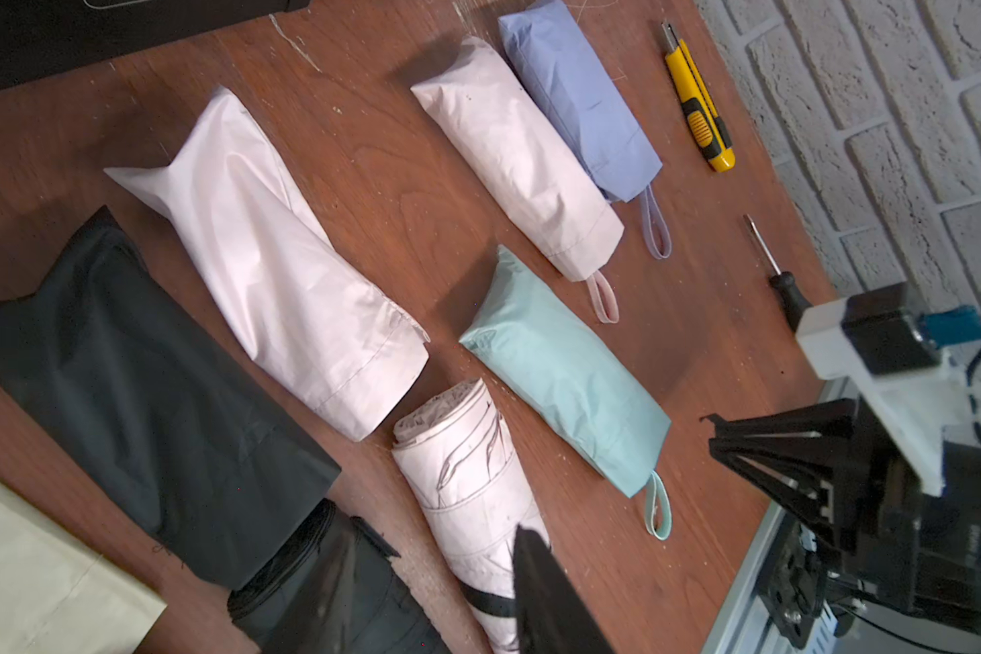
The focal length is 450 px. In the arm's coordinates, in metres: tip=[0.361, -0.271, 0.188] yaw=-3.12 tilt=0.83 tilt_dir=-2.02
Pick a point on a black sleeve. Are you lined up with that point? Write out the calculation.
Black sleeve: pixel (137, 390)
Where the gripper would land if it went straight down: (311, 474)
Gap right in the image ~ -0.075 m
Gap up in the image ~ 0.036 m
Image right, in the arm's axes = (cos(yaw), sin(yaw)) = (cos(-3.12), sin(-3.12)) = (-1.000, -0.022)
Image up, in the arm's axes = (-sin(yaw), cos(yaw)) = (0.022, -1.000)
Move = gap right * image right + gap up * image up = -0.075 * (-1.000, -0.022) + 0.036 * (0.022, -1.000) = (0.076, -0.034) m
Goal = tip + move = (0.361, -0.271) + (0.076, -0.034) = (0.437, -0.305) m
Length of the move = sqrt(0.076**2 + (-0.034)**2) = 0.083 m
Lined up (within 0.02 m)? 0.083 >= 0.02, so no
